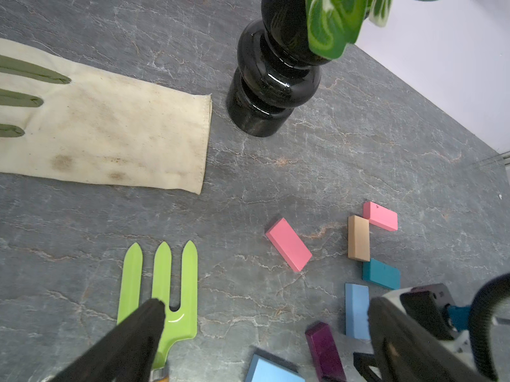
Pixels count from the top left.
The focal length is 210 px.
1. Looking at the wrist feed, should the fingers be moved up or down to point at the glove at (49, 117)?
Up
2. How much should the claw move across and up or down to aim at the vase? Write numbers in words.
Two centimetres to the right, eight centimetres up
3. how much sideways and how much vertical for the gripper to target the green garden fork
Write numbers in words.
Eight centimetres to the left, twelve centimetres down
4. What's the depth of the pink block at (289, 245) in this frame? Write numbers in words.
Twenty-seven centimetres
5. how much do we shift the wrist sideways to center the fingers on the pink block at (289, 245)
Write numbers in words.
Four centimetres to the right
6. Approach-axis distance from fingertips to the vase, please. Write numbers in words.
Nineteen centimetres
